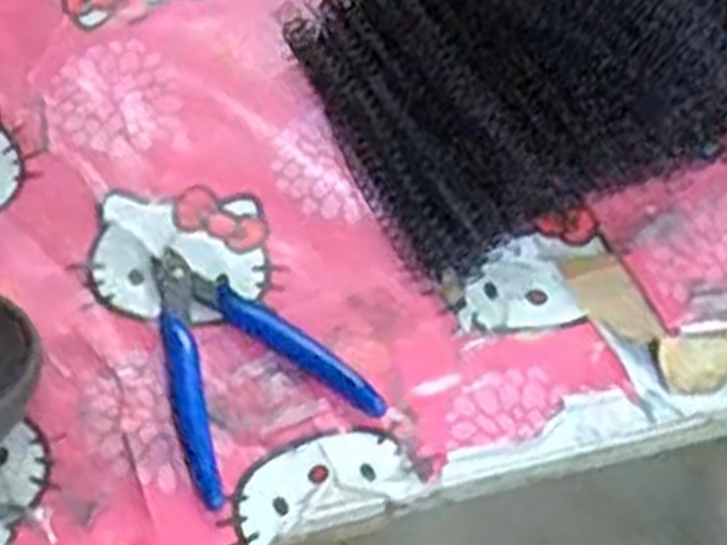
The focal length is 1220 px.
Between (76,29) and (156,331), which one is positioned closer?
(156,331)

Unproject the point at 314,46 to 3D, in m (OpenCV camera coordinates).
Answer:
(-0.024, -0.109, 0.600)

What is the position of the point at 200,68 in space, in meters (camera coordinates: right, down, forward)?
(-0.080, -0.100, 0.600)

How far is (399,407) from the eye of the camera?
1.687ft

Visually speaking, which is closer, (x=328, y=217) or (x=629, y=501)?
(x=328, y=217)

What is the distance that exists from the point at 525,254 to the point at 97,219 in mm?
194

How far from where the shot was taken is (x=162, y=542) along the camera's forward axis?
47.6 centimetres

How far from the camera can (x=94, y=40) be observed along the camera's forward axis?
1.992ft

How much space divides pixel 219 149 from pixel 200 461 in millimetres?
159

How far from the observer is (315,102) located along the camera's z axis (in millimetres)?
593

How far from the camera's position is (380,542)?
1.147 m

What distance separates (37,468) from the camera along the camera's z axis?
1.605ft

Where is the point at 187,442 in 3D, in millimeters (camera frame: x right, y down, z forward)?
(-73, 71, 501)

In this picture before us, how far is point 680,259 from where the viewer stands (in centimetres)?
56.0

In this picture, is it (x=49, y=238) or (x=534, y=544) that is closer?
(x=49, y=238)

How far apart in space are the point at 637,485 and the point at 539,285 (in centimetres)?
66.2

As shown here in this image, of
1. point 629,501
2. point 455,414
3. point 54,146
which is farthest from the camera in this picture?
point 629,501

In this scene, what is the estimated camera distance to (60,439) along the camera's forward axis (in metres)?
0.496

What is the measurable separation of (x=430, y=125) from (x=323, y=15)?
3.11 inches

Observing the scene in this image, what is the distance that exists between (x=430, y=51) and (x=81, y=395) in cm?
23.0

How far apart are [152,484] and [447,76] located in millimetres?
237

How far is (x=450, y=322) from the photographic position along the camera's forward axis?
540 mm

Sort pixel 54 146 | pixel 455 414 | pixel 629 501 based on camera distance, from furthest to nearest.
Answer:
pixel 629 501, pixel 54 146, pixel 455 414
